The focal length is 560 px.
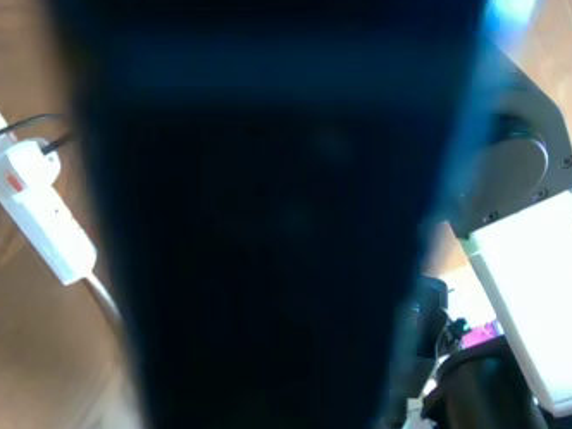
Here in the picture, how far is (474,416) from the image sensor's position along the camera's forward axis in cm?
37.5

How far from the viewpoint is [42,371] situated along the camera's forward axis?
19.43 inches

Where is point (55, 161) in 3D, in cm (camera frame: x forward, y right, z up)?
(55.2, -23.2, 5.4)

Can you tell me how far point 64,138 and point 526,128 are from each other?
0.559m

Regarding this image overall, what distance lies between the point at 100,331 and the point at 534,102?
19.99 inches

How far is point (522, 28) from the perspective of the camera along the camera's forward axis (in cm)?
82.5

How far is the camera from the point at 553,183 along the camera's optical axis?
24.9cm

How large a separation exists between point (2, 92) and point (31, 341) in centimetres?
29.9

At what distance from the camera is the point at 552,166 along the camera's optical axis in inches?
9.56

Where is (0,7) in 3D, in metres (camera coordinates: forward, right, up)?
(0.697, -0.363, 0.263)

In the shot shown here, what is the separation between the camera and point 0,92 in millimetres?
619

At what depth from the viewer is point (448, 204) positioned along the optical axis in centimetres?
24.1

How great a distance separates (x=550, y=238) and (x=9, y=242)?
0.470 meters

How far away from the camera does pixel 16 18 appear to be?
0.719m

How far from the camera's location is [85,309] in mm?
589

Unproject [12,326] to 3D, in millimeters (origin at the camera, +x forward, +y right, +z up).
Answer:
(484, -245, -100)
